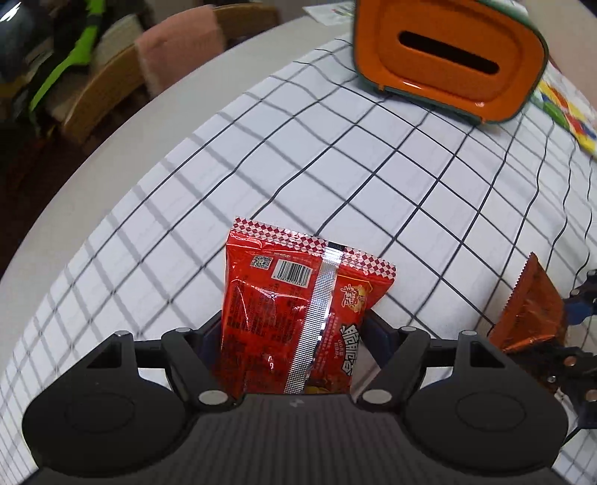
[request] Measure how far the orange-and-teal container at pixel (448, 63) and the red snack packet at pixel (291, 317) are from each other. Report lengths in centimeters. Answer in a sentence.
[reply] The straight-line distance between the orange-and-teal container at pixel (448, 63) and the red snack packet at pixel (291, 317) is 25.5 cm.
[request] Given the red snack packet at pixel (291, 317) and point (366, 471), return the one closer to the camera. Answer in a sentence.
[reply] For the red snack packet at pixel (291, 317) versus point (366, 471), closer to the camera is point (366, 471).
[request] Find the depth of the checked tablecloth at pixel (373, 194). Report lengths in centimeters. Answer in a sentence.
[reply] The distance between the camera and the checked tablecloth at pixel (373, 194) comes out to 21.8 cm.
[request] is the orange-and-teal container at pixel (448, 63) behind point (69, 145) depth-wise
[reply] no
